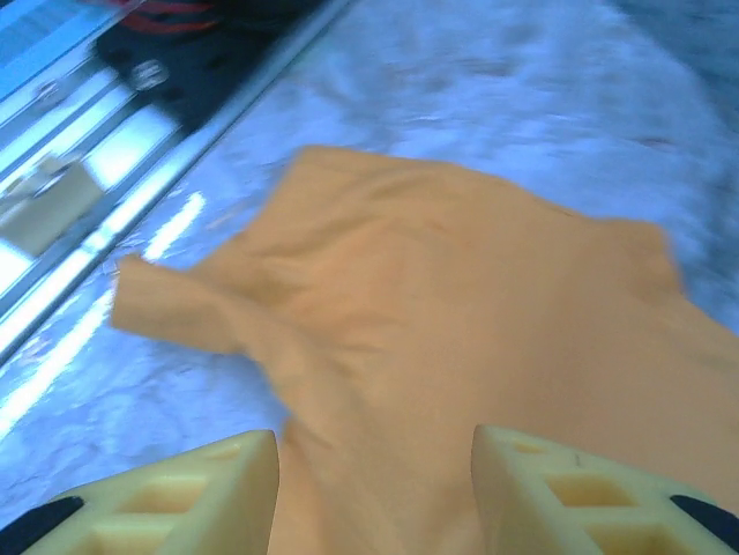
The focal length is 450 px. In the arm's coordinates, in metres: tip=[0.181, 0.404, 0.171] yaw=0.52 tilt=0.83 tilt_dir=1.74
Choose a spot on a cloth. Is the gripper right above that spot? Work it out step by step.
Cloth: pixel (413, 301)
Going straight down, the gripper lands at: (272, 439)
Error right in the image ≈ 0.080 m
Error up in the image ≈ 0.077 m
Image right, in the arm's axes = (cos(yaw), sin(yaw)) = (cos(0.52), sin(0.52)) = (0.868, 0.497)
Image up, in the arm's axes = (-sin(yaw), cos(yaw)) = (-0.497, 0.868)
Move = error right · image right + error up · image up = 0.080 · (0.868, 0.497) + 0.077 · (-0.497, 0.868) = (0.031, 0.107) m
New position = tip + move = (0.181, 0.404) + (0.031, 0.107) = (0.212, 0.511) m
Distance to move = √(0.031² + 0.107²) = 0.111 m
Lined up (within 0.02 m)? 0.111 ≥ 0.02, so no
